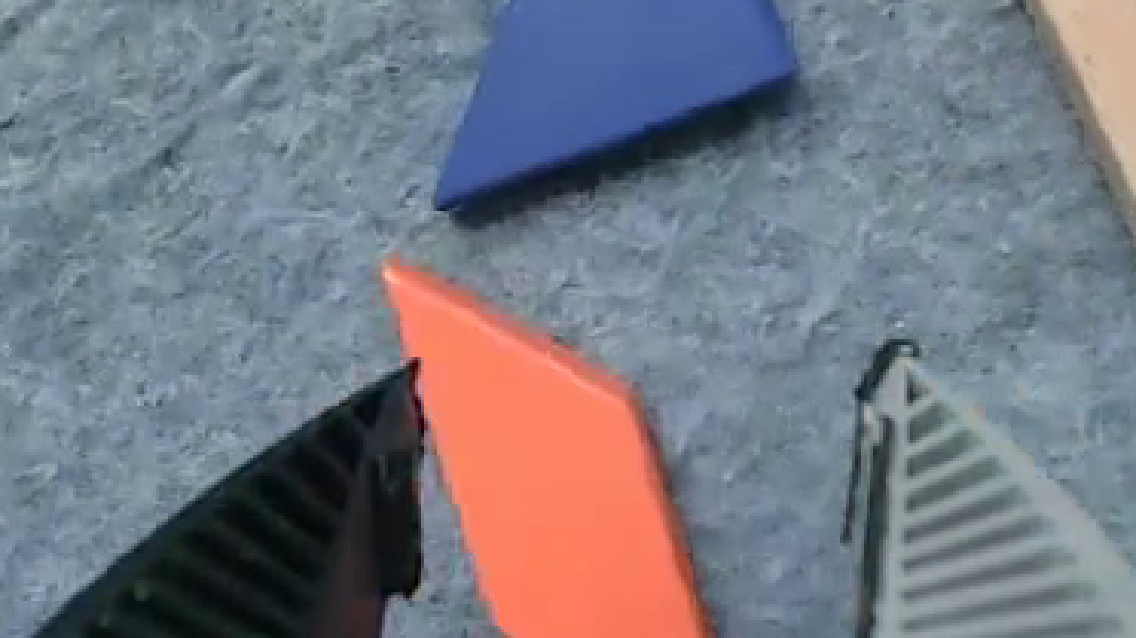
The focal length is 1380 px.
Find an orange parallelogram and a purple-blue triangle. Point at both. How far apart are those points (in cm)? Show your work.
Orange parallelogram: at (542, 441), depth: about 16.8 cm
Purple-blue triangle: at (636, 25), depth: about 16.0 cm
Offset in the image plane: about 5.1 cm
Depth offset = 16.8 - 16.0 = 0.8 cm
Total distance = sqrt(offset in the image plane^2 + depth offset^2) = sqrt(5.1^2 + 0.8^2) = 5.2 cm
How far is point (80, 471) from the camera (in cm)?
18.9
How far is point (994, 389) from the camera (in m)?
0.169
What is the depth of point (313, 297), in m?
0.181
